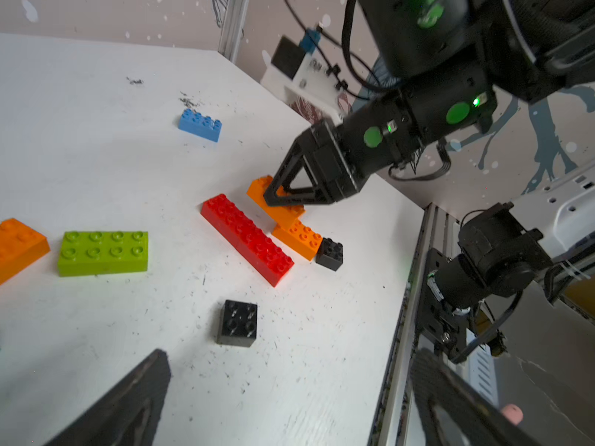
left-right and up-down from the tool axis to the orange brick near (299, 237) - 0.5in right, 3.3in down
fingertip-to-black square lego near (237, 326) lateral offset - 1.8in left
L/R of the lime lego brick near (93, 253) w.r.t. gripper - left
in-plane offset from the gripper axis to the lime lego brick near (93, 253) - 6.6in left, 1.3in down
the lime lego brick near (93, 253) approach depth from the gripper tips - 4.5in
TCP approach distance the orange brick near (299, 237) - 8.8in
